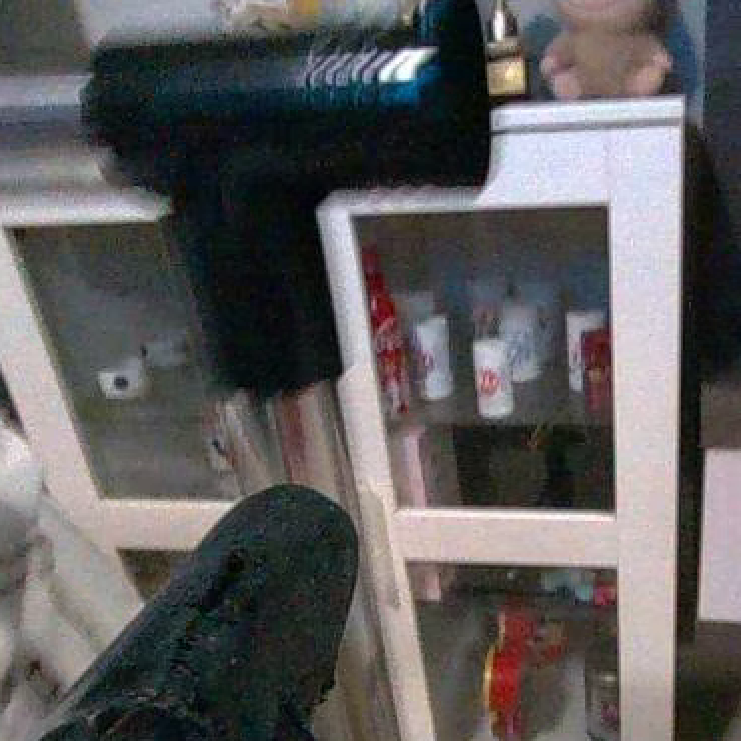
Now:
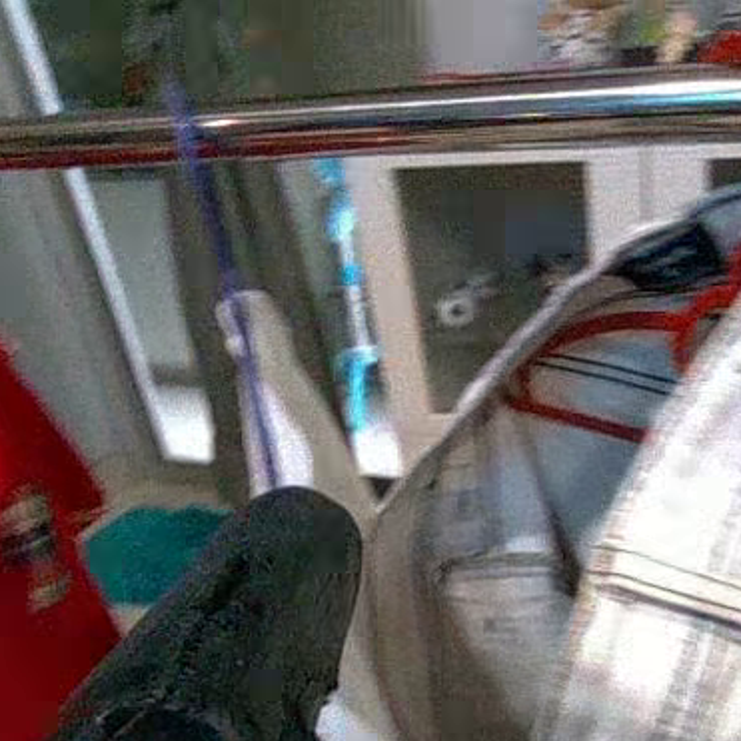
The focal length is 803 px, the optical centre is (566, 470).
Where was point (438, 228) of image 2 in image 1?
[91, 291]
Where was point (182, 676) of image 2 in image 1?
on the gripper
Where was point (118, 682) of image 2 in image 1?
on the gripper
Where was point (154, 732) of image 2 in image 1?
on the gripper
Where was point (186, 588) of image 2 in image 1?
on the gripper
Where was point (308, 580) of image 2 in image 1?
on the gripper
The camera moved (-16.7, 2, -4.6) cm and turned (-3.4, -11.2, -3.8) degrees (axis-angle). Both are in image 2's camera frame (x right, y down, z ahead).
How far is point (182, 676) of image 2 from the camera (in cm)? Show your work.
Same point in image 1: it moves with the camera, so can't triangulate
Estimated depth ~ 6.2 cm
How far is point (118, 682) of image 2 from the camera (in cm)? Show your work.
Same point in image 1: it moves with the camera, so can't triangulate
Estimated depth ~ 6.2 cm
